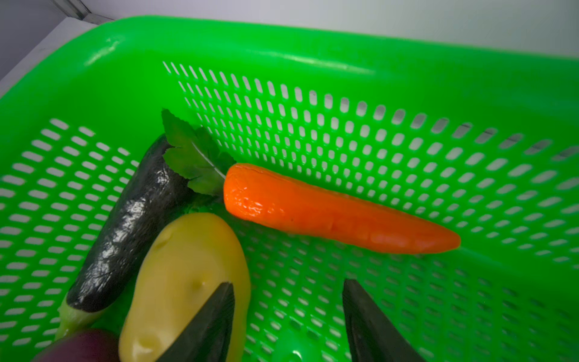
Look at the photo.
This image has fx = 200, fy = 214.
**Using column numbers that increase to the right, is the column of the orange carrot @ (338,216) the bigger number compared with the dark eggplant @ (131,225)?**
Yes.

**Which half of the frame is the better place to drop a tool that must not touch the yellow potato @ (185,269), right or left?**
Right.

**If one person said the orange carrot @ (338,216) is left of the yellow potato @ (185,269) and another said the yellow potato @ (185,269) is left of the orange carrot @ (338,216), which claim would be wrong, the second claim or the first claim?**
The first claim.

